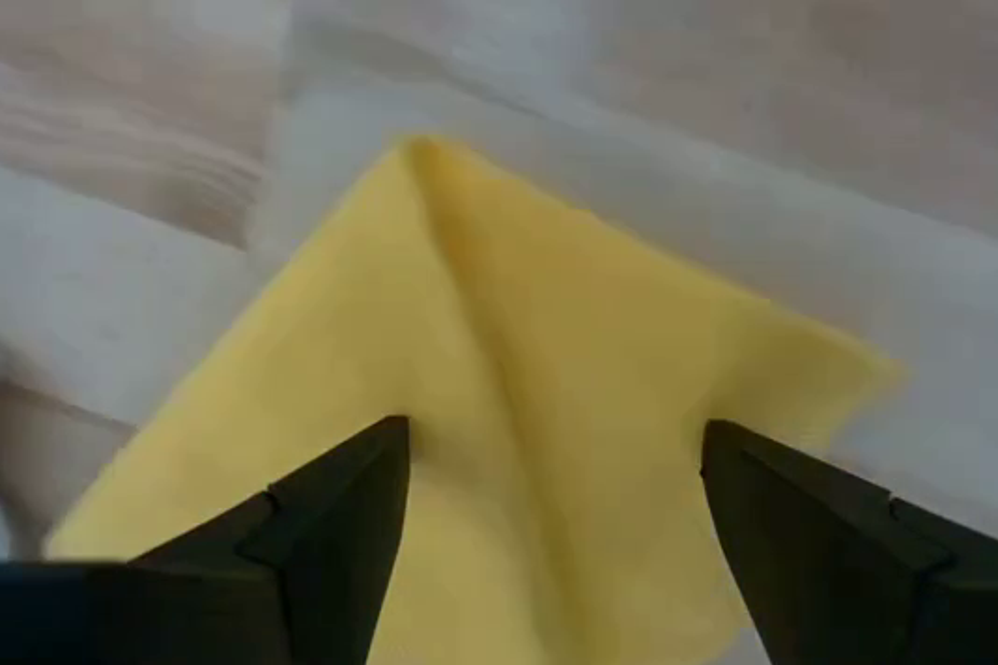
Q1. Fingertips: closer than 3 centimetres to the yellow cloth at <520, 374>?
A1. Yes.

